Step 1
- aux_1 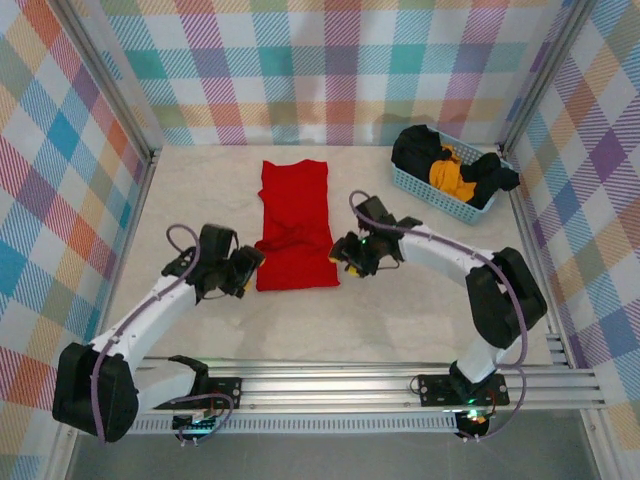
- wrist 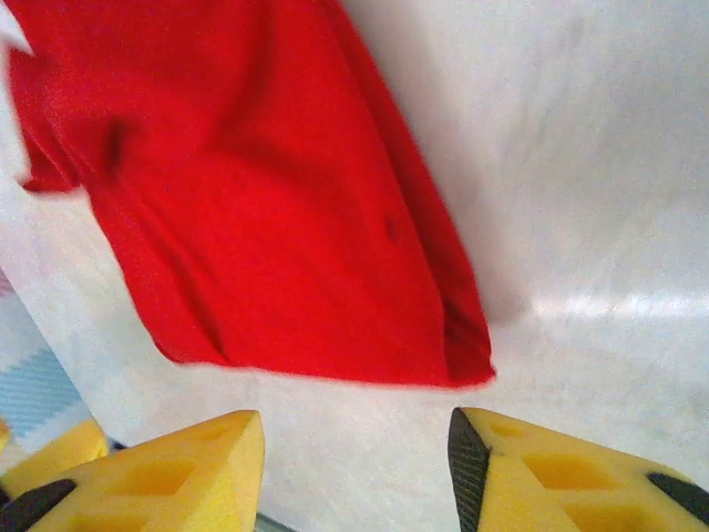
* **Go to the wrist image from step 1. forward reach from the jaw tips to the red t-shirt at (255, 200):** 86 mm
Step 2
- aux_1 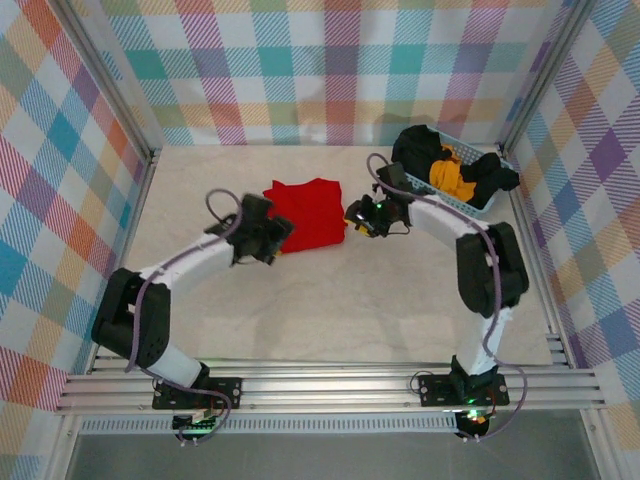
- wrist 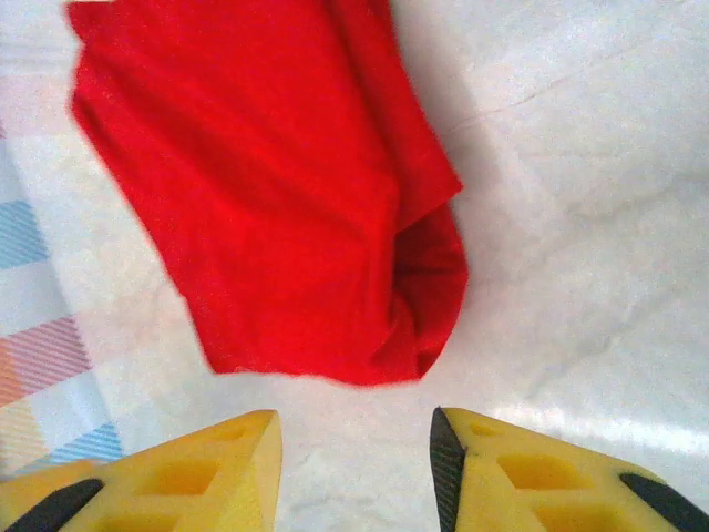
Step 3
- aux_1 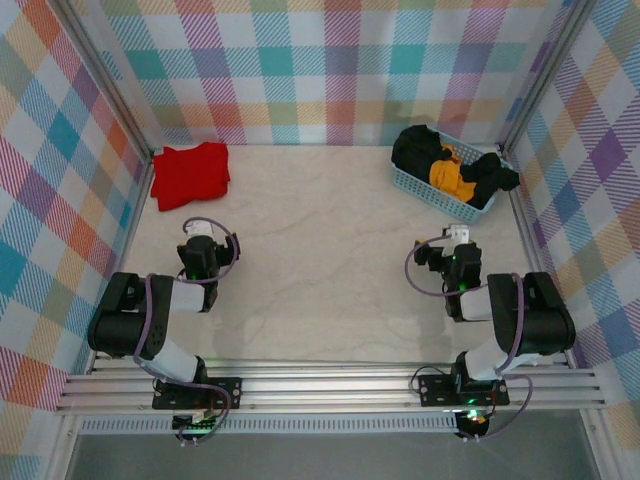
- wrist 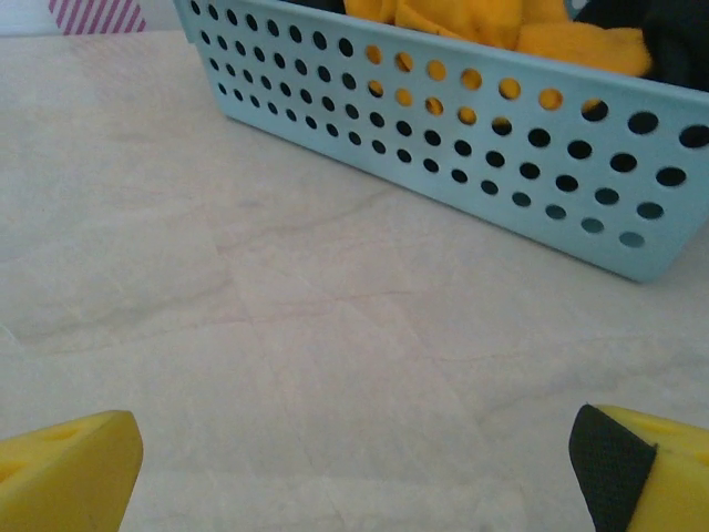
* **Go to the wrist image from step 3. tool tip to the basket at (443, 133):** 142 mm
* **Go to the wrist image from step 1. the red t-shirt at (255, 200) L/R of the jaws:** Left
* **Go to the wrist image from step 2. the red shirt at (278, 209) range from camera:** 181 mm
